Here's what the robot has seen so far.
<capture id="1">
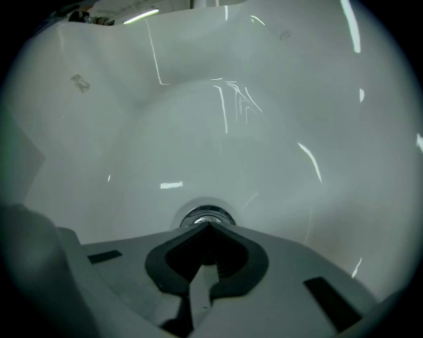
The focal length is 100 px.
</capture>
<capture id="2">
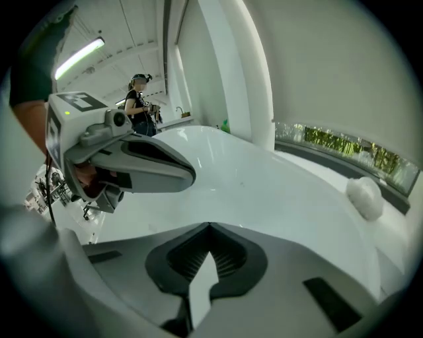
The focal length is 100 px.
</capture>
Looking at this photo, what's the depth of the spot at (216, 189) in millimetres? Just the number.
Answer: 763
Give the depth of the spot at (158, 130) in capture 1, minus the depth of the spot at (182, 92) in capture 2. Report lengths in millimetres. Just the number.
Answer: -1198
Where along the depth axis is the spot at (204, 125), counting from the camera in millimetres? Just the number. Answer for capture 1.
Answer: 251
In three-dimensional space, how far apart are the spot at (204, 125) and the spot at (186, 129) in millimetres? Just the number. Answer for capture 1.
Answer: 48
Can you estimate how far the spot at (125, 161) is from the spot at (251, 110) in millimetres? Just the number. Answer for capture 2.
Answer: 517
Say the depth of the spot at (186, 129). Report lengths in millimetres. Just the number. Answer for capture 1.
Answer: 250
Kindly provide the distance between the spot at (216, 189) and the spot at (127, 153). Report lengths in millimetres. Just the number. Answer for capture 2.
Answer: 705
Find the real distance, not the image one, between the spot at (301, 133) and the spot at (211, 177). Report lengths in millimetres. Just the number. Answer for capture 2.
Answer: 683
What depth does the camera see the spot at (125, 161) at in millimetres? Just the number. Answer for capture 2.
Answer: 80
